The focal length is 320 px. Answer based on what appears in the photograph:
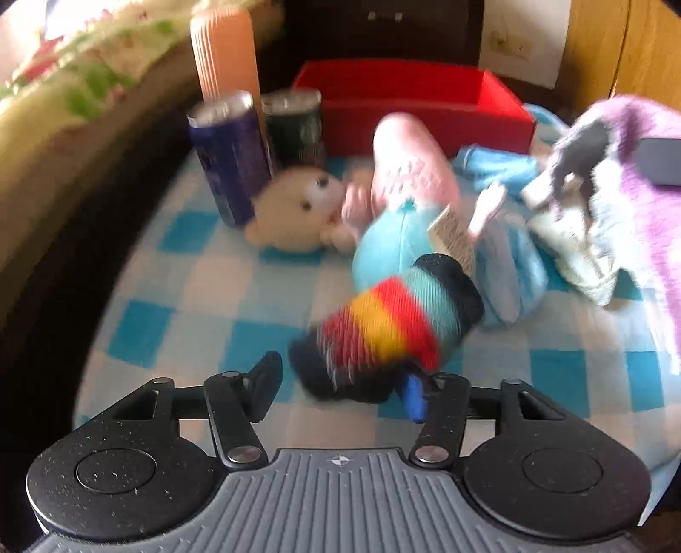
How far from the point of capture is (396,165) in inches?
7.47

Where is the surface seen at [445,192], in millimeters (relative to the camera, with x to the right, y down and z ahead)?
(66, -59, 186)

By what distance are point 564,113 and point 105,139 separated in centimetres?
140.7

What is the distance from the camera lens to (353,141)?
0.307 m

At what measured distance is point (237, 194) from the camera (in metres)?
0.231

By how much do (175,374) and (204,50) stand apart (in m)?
0.257

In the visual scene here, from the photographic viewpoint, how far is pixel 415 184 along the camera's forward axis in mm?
181

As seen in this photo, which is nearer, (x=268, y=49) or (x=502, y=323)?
(x=502, y=323)

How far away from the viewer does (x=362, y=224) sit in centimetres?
21.2

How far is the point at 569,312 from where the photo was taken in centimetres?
20.2

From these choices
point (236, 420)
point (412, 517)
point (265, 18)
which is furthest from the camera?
point (265, 18)

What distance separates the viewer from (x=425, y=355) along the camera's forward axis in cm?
12.0

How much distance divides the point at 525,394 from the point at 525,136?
0.307m

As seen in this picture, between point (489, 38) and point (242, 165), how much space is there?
4.030 feet

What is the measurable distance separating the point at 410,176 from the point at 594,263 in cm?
17.4

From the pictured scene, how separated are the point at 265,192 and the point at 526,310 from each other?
0.205 metres

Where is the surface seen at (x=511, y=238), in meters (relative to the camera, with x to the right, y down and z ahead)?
(0.130, -0.037, 0.213)

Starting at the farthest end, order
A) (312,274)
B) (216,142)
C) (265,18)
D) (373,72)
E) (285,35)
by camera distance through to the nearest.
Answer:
(285,35), (265,18), (373,72), (312,274), (216,142)

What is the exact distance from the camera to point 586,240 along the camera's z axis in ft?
0.681

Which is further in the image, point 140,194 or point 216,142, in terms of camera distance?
point 140,194

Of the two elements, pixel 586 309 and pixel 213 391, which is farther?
pixel 586 309

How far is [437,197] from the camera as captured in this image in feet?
0.588

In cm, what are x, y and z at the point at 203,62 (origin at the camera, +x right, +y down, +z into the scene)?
(-11.5, -19.1, 20.1)
